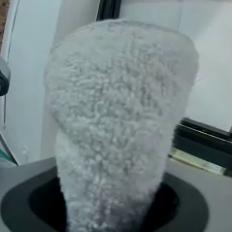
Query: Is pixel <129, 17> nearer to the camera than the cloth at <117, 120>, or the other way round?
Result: cloth at <117, 120>
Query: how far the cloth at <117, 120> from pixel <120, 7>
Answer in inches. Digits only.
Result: 37.0
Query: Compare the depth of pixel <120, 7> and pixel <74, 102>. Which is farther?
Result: pixel <120, 7>
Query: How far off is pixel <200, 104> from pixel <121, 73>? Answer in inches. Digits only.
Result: 25.2
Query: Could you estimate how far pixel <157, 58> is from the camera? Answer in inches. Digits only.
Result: 2.2
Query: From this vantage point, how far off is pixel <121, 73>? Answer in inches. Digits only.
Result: 2.2
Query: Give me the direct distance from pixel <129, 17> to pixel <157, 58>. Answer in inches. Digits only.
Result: 33.5
